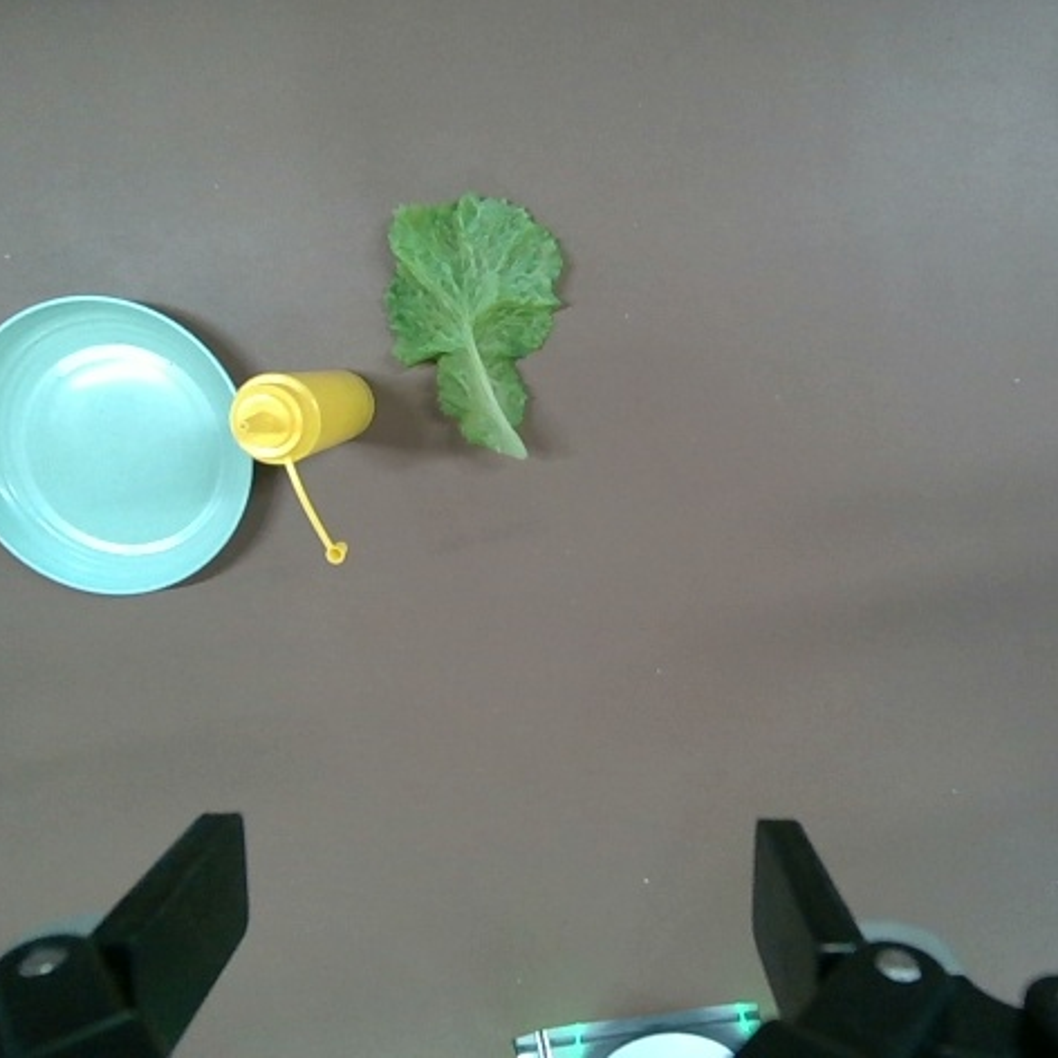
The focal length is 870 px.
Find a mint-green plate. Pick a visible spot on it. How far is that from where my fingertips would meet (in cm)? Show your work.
Where the fingertips would meet: pixel (508, 839), depth ~ 16.4 cm
Mint-green plate: pixel (101, 442), depth ~ 58.6 cm
Forward = object depth - fingertip depth = 58.6 - 16.4 = 42.2 cm
Right of the fingertips ~ -30.4 cm
Down from the fingertips ~ -11.5 cm
Total distance = sqrt(forward**2 + right**2 + down**2) = sqrt(42.2**2 + (-30.4)**2 + (-11.5)**2) = 53.3 cm
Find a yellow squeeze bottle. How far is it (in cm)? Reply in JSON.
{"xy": [303, 415], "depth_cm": 44.5}
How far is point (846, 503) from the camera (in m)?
0.599
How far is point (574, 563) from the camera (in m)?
0.609
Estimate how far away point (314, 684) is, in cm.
62.8
